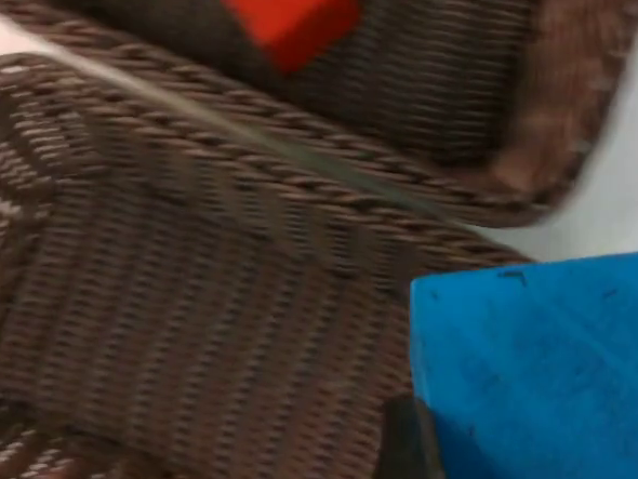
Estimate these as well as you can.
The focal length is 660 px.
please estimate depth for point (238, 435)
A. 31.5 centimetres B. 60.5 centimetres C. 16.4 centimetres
A
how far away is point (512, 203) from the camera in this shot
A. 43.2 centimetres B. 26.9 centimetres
B
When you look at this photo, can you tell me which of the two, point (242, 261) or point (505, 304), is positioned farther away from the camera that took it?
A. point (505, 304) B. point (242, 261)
B
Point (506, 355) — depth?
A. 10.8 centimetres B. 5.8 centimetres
A
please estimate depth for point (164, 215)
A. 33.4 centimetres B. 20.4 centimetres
A
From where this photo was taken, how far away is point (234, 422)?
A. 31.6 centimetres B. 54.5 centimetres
A
